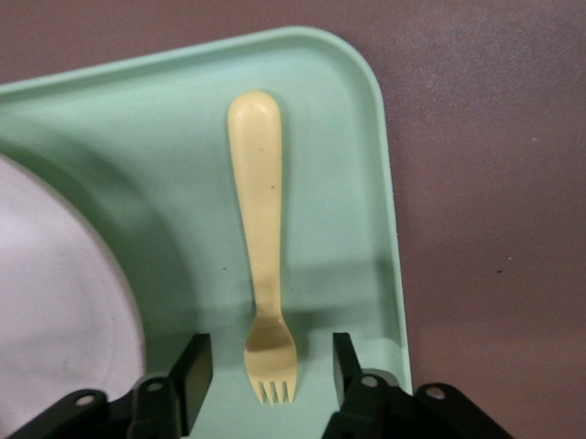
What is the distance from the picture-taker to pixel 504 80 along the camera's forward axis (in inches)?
5.57

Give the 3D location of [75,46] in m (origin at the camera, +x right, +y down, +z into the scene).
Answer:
(-0.091, -0.072, 0.144)

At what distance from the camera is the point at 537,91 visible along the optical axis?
0.142 meters

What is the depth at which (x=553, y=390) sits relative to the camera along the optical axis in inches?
7.04

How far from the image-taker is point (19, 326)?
0.176 m

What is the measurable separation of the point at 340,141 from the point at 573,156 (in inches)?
3.90

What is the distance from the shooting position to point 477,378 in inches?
7.05

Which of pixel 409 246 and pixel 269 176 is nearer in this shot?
pixel 269 176

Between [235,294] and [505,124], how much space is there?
140mm

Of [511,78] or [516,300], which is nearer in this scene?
[511,78]

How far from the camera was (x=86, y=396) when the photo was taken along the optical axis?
10.6cm

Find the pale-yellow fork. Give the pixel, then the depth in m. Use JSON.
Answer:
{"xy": [259, 220], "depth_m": 0.147}

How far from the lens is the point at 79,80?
14.3 centimetres

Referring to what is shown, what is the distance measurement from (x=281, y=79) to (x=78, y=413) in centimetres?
13.2

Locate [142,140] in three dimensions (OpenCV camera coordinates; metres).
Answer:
(-0.066, -0.035, 0.151)

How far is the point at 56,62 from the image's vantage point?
0.480 feet

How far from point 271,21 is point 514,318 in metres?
0.173
